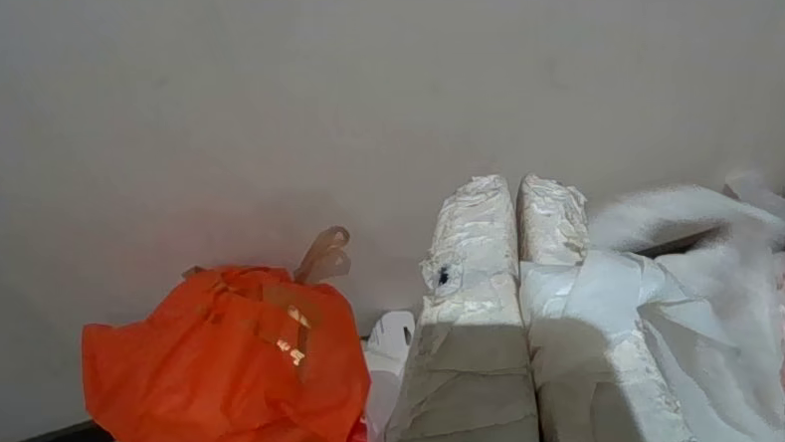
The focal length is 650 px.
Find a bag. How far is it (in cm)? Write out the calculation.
Position in the image: (227, 382)
Edges: (86, 400), (357, 337)
Size in the image = √((357 - 86)² + (400 - 337)²) = 278 px
True size ≈ 23.2 cm
Distance from the camera = focal length × true size / size in the image = 650 × 23.2 / 278 = 54.2 cm
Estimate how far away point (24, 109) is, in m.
0.498
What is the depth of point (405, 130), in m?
0.627
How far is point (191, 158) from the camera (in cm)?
57.5
